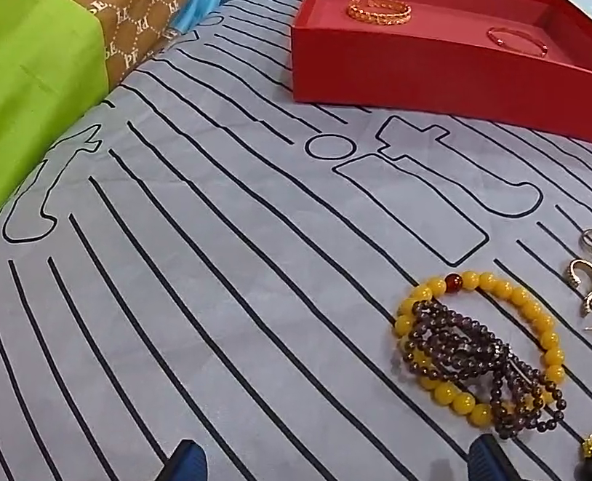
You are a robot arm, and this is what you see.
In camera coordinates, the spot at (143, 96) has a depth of 11 in.
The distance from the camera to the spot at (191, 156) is 9 in.
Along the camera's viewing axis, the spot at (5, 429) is 5 in out.
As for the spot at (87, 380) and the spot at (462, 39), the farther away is the spot at (462, 39).
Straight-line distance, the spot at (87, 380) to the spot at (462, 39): 14 in.
